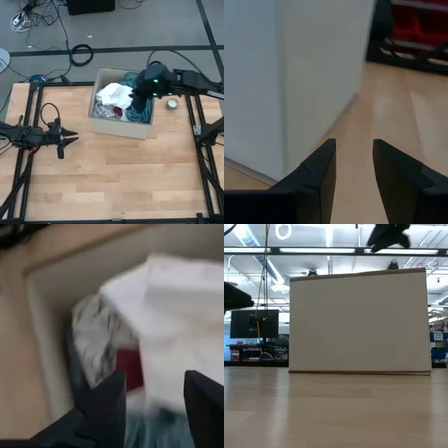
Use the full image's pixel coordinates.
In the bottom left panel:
Relative to the camera, the spot at pixel x=24, y=256 sits at a depth of 58.7 centimetres.
Seen from the camera, the spot at pixel x=118, y=314 lies at a depth of 26.1 centimetres.
The estimated distance from the spot at pixel x=175, y=239 to the spot at pixel x=205, y=293 is 9.4 centimetres.
Between the spot at pixel x=175, y=239 and the spot at pixel x=205, y=293, the one that lies farther from the camera is the spot at pixel x=175, y=239.
From where the picture was taken, the spot at pixel x=122, y=258 is about 29.9 centimetres away.
From where the picture was taken, the spot at pixel x=214, y=338 is about 22.8 centimetres away.
From the look of it, the spot at pixel x=71, y=242 is 57.8 centimetres from the camera.
